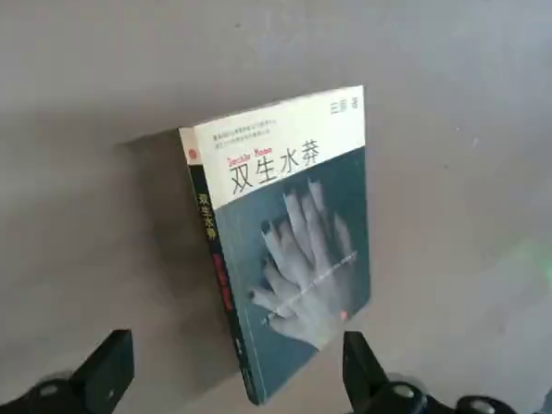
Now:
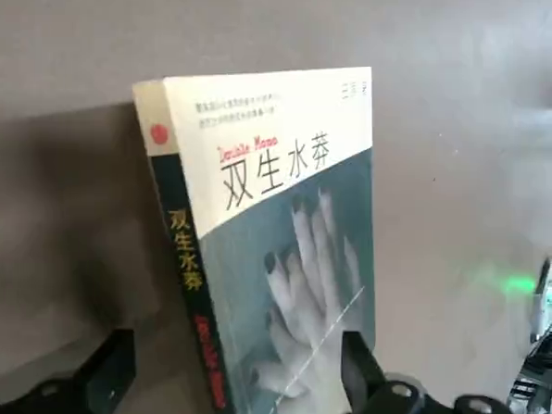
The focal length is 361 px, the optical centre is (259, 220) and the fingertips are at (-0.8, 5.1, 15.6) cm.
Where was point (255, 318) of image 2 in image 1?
[253, 260]
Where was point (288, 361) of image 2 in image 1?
[279, 291]
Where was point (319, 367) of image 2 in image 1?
[308, 303]
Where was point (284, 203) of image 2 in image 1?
[277, 189]
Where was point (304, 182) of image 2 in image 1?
[295, 175]
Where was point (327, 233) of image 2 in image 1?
[317, 211]
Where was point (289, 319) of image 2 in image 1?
[281, 265]
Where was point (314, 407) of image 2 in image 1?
[301, 328]
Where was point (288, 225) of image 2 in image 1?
[281, 204]
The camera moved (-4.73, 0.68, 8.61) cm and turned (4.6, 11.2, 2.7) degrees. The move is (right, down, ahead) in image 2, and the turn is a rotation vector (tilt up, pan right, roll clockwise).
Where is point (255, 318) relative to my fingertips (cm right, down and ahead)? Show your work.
In image 1: (253, 260)
Lens distortion: small
Corrected for the turn = (253, 260) rotated by (-4.6, -11.2, -2.7) degrees = (183, 293)
Disparity in x = 183 - 255 = -72 px
Pixels from centre = 183 - 259 = -76 px
Depth = (focal length · move right - pixels from centre · move ahead) / disparity = (361 · (-4.73) - (-76) · 8.61) / (-72) = (-1707.53 - (-654.36)) / (-72) = -1053.17 / (-72) = 14.6 cm
Right of the camera = (x - centre x) · depth / focal length = (255 - 259) · 14.6 / 361 = -0.2 cm
Down from the camera = (y - centre y) · depth / focal length = (318 - 220) · 14.6 / 361 = 4.0 cm
Offset = (right, down, depth) - fingertips = (-0.2, 4.0, 14.6) - (-0.8, 5.1, 15.6) = (0.6, -1.1, -1.0) cm
Would closing now pinch that exact spot? maybe
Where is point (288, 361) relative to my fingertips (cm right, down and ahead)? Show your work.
In image 1: (279, 291)
Lens distortion: small
Corrected for the turn = (279, 291) rotated by (-4.6, -11.2, -2.7) degrees = (212, 323)
Disparity in x = 212 - 288 = -76 px
Pixels from centre = 212 - 259 = -47 px
Depth = (focal length · move right - pixels from centre · move ahead) / disparity = (361 · (-4.73) - (-47) · 8.61) / (-76) = (-1707.53 - (-404.67)) / (-76) = -1302.86 / (-76) = 17.1 cm
Right of the camera = (x - centre x) · depth / focal length = (288 - 259) · 17.1 / 361 = 1.4 cm
Down from the camera = (y - centre y) · depth / focal length = (361 - 220) · 17.1 / 361 = 6.7 cm
Offset = (right, down, depth) - fingertips = (1.4, 6.7, 17.1) - (-0.8, 5.1, 15.6) = (2.2, 1.6, 1.5) cm
Would closing now pinch that exact spot? no
